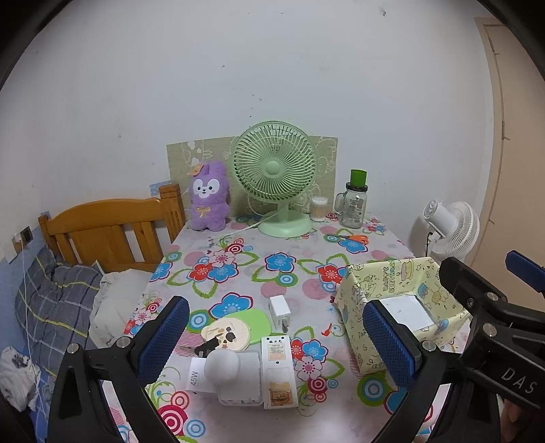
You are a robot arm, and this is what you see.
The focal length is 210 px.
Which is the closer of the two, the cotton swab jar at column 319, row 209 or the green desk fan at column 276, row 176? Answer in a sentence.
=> It looks like the green desk fan is nearer.
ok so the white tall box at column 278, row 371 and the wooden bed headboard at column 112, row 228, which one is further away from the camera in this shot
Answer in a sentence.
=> The wooden bed headboard is the more distant one.
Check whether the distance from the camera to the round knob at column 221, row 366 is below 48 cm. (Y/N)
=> Y
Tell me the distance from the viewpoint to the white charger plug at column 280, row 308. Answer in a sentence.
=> That's 33.0 cm.
